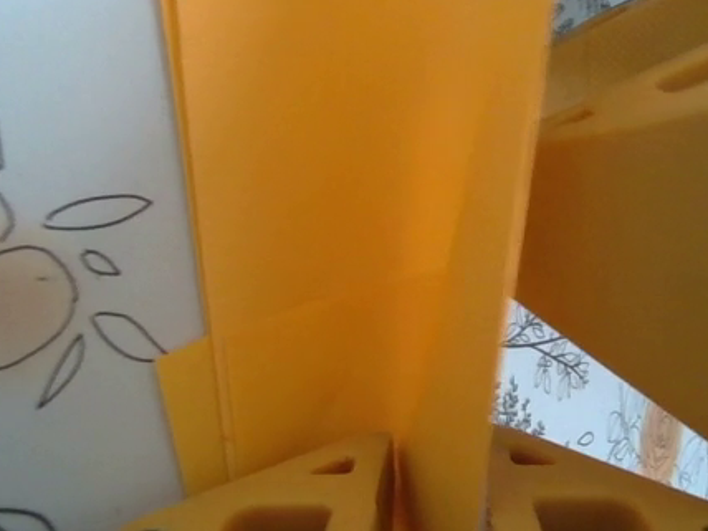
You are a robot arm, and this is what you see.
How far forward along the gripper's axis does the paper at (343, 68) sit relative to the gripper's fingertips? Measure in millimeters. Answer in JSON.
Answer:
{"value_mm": 18}
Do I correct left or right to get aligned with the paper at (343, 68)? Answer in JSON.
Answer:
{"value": "left"}
